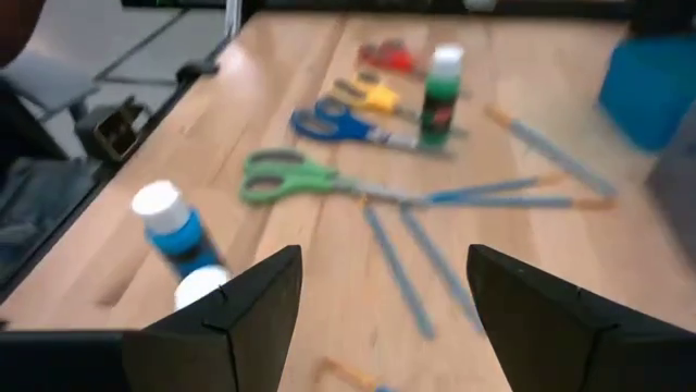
<question>Compared with the bottle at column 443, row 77, is the cap at column 158, row 205 down or up in the picture?</question>
<answer>down</answer>
<question>With the cap at column 158, row 205 as the goal, is the required motion of the bottle to the left or to the right in the image?</question>
<answer>left</answer>
<question>hey, quick one: if someone slid the cap at column 158, row 205 over to the bottle, would it be getting closer to the camera or farther from it?</question>
<answer>farther</answer>
